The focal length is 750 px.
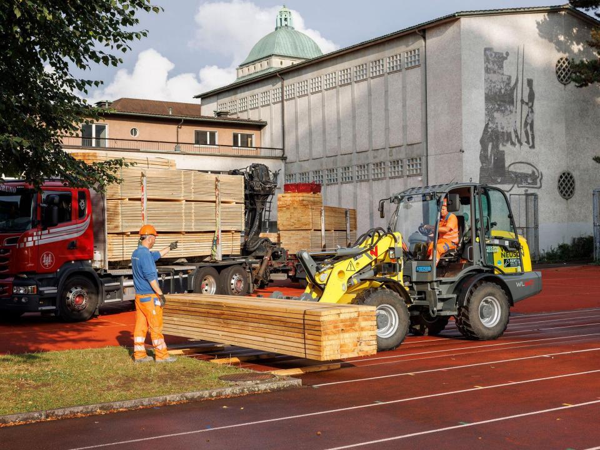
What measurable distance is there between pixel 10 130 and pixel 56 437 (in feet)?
14.6

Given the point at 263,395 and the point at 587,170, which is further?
the point at 587,170

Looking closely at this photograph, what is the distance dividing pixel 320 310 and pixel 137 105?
61917mm

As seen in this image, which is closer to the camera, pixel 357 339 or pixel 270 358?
pixel 357 339

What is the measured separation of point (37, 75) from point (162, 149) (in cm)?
3803

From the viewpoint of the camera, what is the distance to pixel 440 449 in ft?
21.6

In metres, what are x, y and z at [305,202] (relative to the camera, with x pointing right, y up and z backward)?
(0.21, 0.81, -26.69)

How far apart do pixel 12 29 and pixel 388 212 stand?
32526mm

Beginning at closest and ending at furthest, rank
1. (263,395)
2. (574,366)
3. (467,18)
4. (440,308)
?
(263,395) → (574,366) → (440,308) → (467,18)

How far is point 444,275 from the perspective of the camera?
12.9m

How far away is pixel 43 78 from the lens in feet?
34.5

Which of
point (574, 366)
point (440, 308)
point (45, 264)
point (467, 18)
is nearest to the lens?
point (574, 366)

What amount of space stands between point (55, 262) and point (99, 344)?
13.6 feet

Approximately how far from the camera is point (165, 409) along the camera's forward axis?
27.1 feet

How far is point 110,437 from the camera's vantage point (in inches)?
281

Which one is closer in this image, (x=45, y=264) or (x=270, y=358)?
(x=270, y=358)

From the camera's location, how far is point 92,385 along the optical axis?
906cm

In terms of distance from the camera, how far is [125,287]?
18781mm

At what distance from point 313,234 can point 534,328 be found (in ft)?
40.6

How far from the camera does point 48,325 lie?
17.1m

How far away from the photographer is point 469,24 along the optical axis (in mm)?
37406

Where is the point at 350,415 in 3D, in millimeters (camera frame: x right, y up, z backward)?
(527, -1993, -7832)

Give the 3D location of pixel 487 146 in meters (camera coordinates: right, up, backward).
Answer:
(9.42, 3.95, -37.62)
